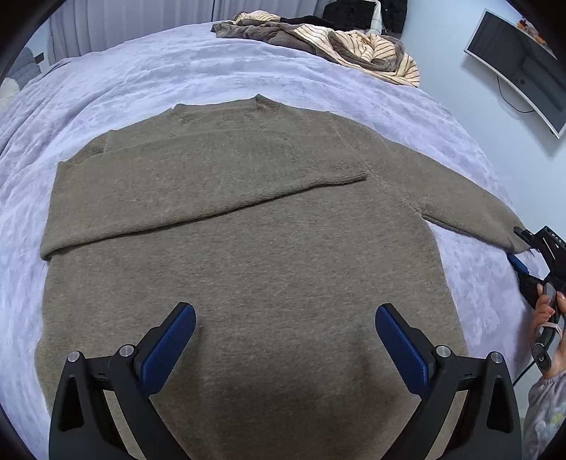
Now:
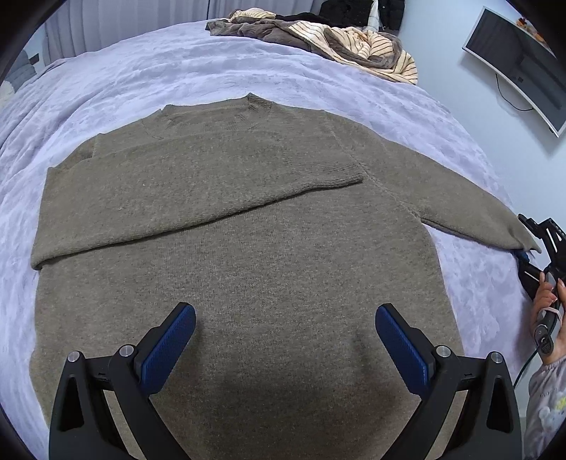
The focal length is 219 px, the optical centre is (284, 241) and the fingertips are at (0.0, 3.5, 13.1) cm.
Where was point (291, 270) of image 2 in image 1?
[300, 258]
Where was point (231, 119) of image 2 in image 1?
[241, 119]
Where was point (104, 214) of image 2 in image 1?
[118, 206]
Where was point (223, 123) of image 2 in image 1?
[233, 122]
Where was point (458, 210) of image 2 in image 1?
[459, 208]
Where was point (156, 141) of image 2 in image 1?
[169, 137]
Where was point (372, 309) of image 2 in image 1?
[377, 297]
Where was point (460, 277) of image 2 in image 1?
[460, 269]
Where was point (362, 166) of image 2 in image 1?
[366, 165]
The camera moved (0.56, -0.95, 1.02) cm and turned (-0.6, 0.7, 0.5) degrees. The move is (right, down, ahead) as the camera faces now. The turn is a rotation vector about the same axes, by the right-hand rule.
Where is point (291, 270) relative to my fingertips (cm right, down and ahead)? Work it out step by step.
In image 1: (300, 258)
Lens distortion: small
With the camera's turn undone = (300, 258) rotated by (0.6, -0.7, -0.5) degrees = (297, 256)
Shift in y = 256 - 270 = -14 px
Pixels from centre = 256 - 241 = 15 px
Depth = (focal length * move down - pixels from centre * move ahead) / shift = (219 * (-0.95) - 15 * 1.02) / (-14) = (-208.05 - 15.3) / (-14) = -223.35 / (-14) = 16.0 cm
Right of the camera = (x - centre x) * depth / focal length = (291 - 284) * 16.0 / 219 = 0.5 cm
Down from the camera = (y - centre y) * depth / focal length = (270 - 241) * 16.0 / 219 = 2.1 cm
Offset = (right, down, depth) - fingertips = (0.5, 2.1, 16.0) - (0.0, 3.5, 13.1) = (0.5, -1.4, 2.9) cm
Between the fingers? no
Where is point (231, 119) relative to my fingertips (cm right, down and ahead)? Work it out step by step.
In image 1: (241, 119)
Lens distortion: too large to triangulate
Depth by eye ~ 23.9 cm
Right of the camera ~ -6.7 cm
Down from the camera ~ -15.3 cm
Offset = (right, down, depth) - fingertips = (-6.7, -15.3, 23.9) - (0.0, 3.5, 13.1) = (-6.7, -18.8, 10.8) cm
Between the fingers? no
